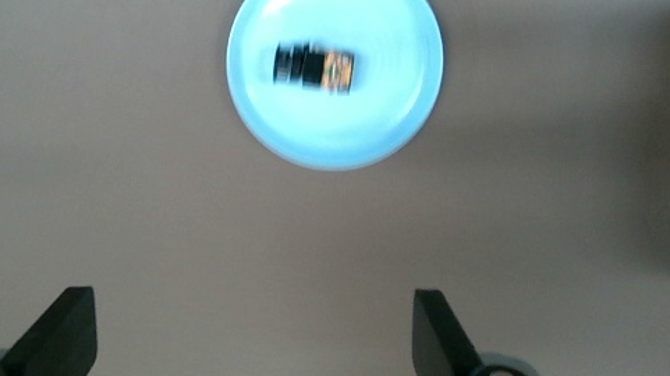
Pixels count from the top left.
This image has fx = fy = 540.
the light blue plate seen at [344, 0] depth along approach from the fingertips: 311 mm
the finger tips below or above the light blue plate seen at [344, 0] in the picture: Below
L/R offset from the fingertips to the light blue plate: Right by 58 mm
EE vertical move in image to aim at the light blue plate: Up
